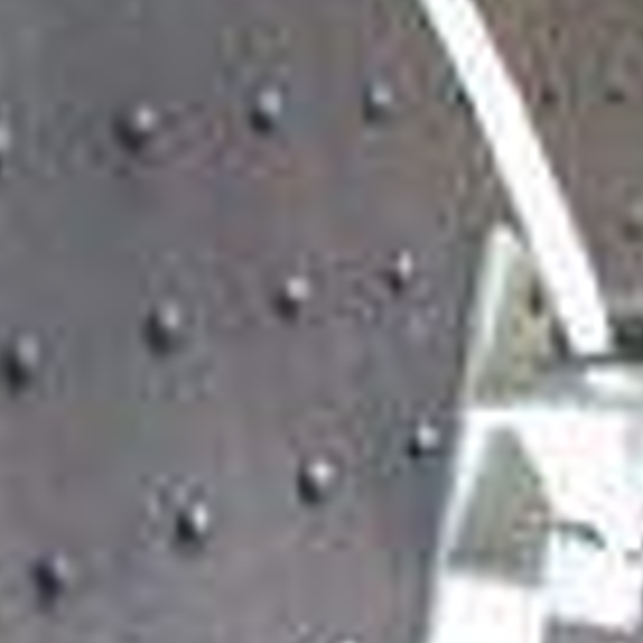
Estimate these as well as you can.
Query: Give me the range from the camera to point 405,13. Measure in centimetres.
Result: 18.9 centimetres
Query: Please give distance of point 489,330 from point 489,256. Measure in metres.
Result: 0.011 metres
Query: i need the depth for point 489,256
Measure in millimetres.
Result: 194 millimetres
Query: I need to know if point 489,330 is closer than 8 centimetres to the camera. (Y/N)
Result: N
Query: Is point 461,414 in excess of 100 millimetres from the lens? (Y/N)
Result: Y
